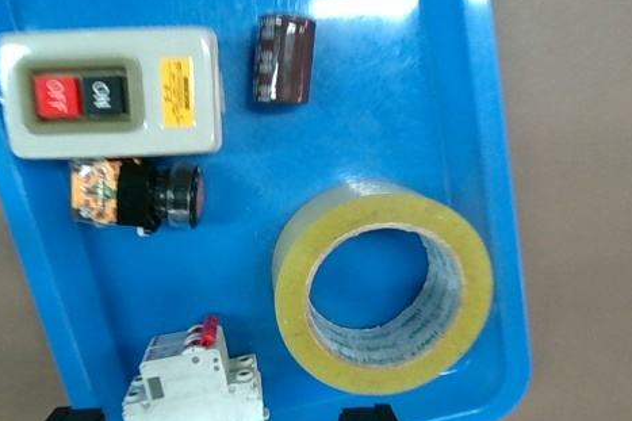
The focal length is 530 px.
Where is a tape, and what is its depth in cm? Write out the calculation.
Position in the image: (394, 356)
Edge pixels: (274, 287), (491, 287)
Apparent span = 491 − 274 = 217 px
Actual span ≈ 11.2 cm
Distance = focal length × actual span / apparent span = 530 × 11.2 / 217 = 27.4 cm
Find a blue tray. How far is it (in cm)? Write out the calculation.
Position in the image: (403, 110)
Edge pixels: (5, 208), (506, 149)
Apparent span = √((506 − 5)² + (208 − 149)²) = 504 px
Actual span ≈ 26.2 cm
Distance = focal length × actual span / apparent span = 530 × 26.2 / 504 = 27.6 cm
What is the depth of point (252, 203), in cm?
30.5
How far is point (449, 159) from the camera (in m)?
0.30
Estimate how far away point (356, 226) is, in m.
0.26
